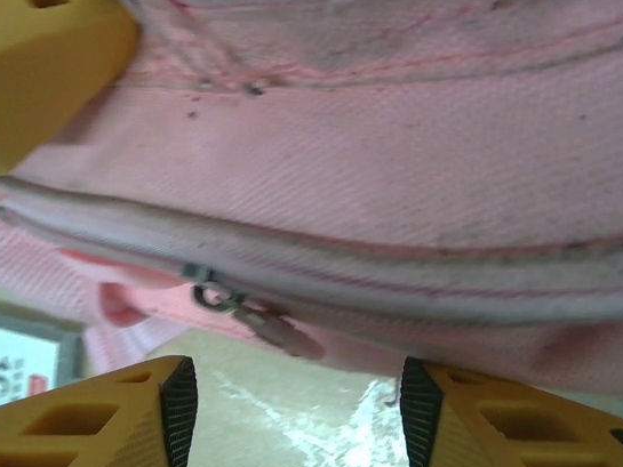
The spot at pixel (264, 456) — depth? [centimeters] 16.9cm
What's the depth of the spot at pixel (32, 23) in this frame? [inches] 2.5in
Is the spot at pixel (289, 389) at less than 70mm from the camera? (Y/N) N
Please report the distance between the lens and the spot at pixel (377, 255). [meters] 0.064m
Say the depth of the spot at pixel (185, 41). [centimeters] 6.9cm
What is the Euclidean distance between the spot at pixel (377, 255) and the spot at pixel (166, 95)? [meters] 0.048m
